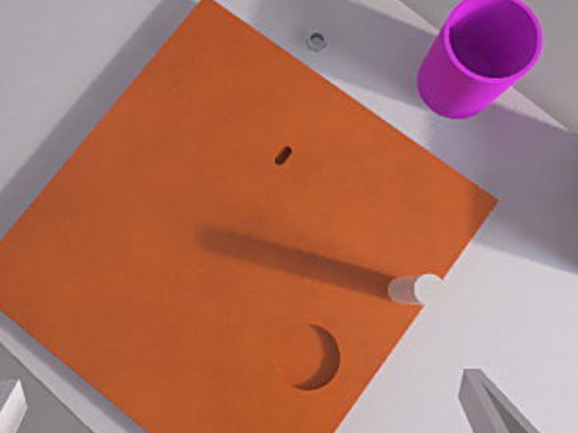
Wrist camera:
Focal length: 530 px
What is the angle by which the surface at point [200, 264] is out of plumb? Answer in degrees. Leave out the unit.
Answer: 90
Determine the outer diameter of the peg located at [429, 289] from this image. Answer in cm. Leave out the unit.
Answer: 1.2
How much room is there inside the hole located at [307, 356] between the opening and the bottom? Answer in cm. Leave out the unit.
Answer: 0.5
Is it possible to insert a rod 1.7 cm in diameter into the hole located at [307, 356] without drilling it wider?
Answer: Yes
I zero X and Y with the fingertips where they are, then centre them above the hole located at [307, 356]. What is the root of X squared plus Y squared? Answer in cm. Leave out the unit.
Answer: 2.2
